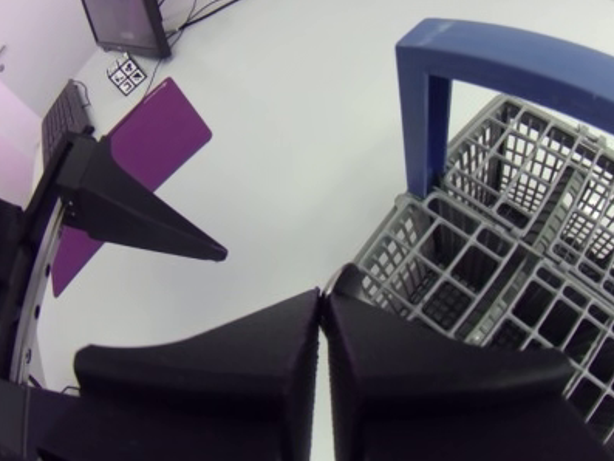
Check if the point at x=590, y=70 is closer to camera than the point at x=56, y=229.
Yes.
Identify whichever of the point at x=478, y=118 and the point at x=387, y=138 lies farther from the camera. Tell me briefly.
The point at x=387, y=138, by depth.
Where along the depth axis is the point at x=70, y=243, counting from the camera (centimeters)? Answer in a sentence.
The camera is 46 centimeters from the point at x=70, y=243.
